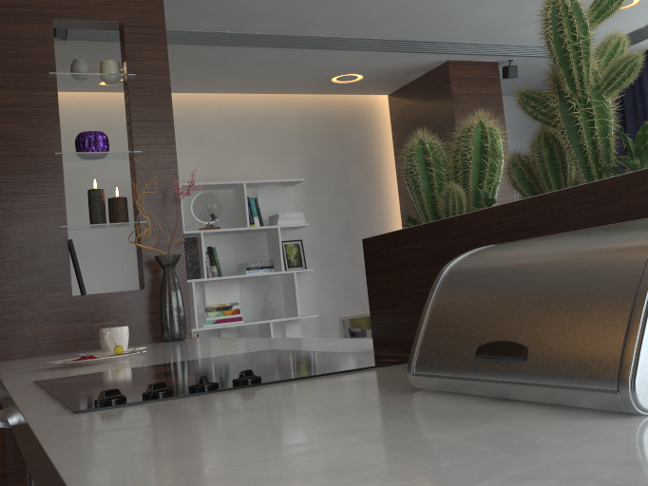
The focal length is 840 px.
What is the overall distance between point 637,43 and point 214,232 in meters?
3.52

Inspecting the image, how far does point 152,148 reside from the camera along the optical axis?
3.55 m

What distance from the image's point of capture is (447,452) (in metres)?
0.54

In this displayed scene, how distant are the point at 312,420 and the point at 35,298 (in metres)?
2.80

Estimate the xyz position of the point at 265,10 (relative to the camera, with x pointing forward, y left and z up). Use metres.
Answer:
(4.86, 0.34, 1.35)

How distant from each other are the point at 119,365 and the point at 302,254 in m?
4.89

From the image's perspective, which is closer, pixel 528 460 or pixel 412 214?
pixel 528 460

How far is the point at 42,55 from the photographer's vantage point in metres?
3.42

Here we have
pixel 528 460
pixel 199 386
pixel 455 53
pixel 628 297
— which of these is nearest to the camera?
pixel 528 460

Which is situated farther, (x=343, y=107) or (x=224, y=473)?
(x=343, y=107)

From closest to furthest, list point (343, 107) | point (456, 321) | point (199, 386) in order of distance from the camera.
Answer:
point (456, 321)
point (199, 386)
point (343, 107)

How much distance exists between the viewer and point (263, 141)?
689 centimetres

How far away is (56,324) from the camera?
3.35m

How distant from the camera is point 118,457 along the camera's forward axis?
0.68 metres

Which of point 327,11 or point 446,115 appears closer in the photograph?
point 327,11

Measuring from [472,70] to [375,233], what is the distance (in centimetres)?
165

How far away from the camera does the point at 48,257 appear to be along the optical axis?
3.36 m

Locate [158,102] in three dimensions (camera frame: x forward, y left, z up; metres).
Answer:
(3.58, 0.69, 0.59)

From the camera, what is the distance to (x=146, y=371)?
5.38 ft

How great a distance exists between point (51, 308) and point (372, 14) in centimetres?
275

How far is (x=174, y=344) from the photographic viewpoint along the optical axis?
306 centimetres

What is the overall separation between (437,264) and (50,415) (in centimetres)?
57

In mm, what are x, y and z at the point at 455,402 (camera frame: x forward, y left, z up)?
(756, -119, -144)
